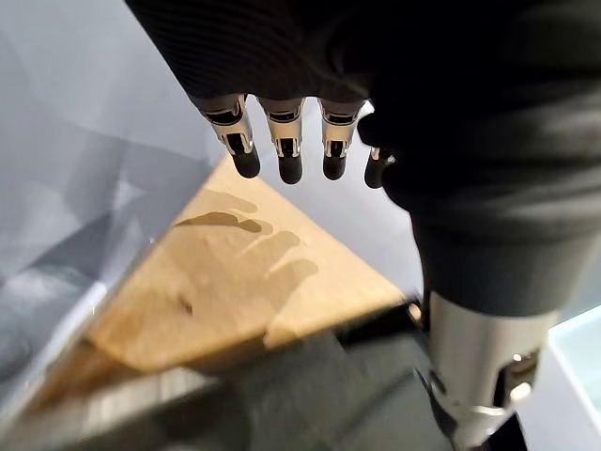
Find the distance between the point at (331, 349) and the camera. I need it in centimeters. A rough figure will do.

17

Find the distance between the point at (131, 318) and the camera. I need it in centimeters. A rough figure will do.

14

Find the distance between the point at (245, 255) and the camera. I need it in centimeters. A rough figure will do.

20

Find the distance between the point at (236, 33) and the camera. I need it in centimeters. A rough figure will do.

6

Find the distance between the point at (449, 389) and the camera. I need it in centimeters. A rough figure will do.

8

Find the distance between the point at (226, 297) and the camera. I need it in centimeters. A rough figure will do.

16

